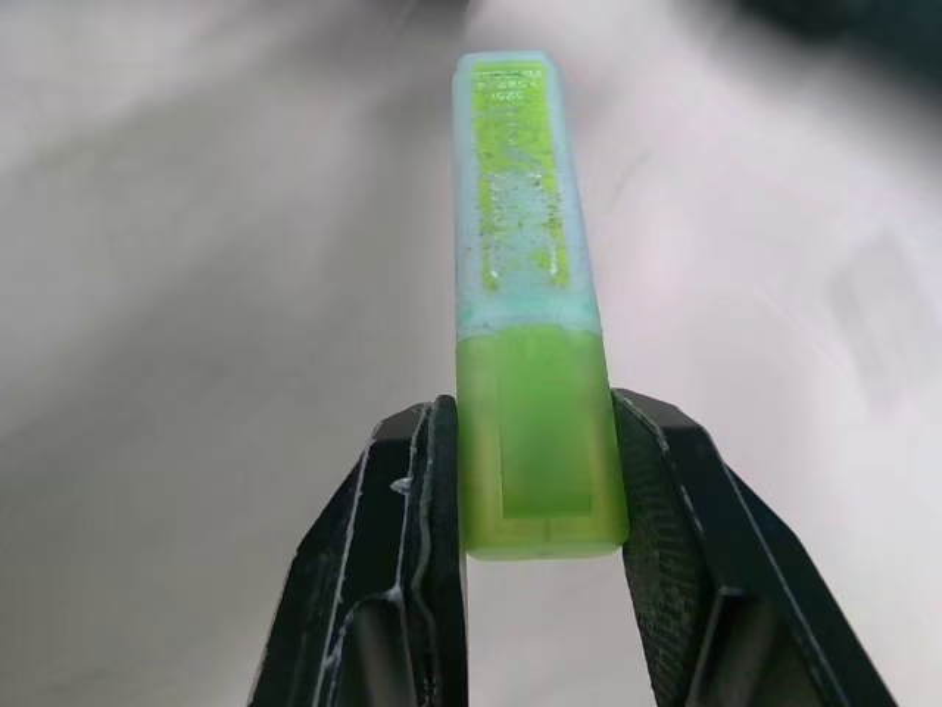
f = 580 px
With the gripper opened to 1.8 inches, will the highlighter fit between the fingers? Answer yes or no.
Yes.
